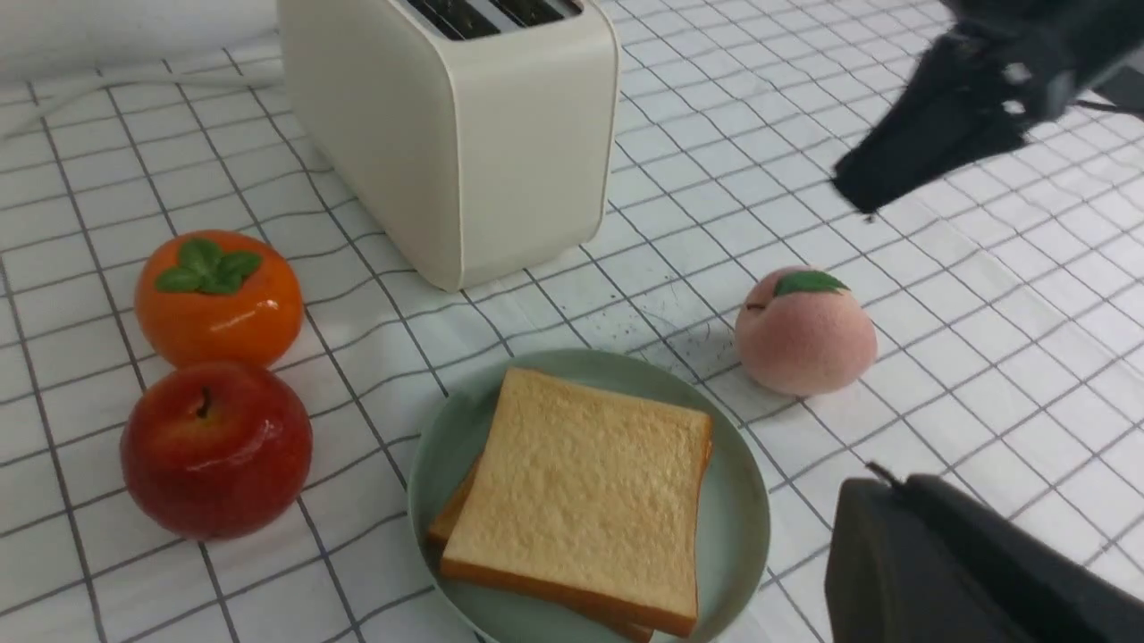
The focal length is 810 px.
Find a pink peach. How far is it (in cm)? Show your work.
Pixel: (804, 331)
Opposite edges: (762, 280), (839, 389)
Size in the image = √((839 - 762)² + (389 - 280)²) = 133 px
Real size ≈ 7.6 cm
Distance from the camera = focal length × real size / size in the image = 810 × 7.6 / 133 = 46.3 cm
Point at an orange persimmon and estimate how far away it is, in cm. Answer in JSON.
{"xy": [219, 299], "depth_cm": 40.5}
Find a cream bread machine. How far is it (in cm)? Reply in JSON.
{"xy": [465, 161], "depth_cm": 41.3}
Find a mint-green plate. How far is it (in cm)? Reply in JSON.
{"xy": [742, 527], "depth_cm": 41.5}
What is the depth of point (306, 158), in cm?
58.3
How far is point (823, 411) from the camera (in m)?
0.499
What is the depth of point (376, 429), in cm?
43.1
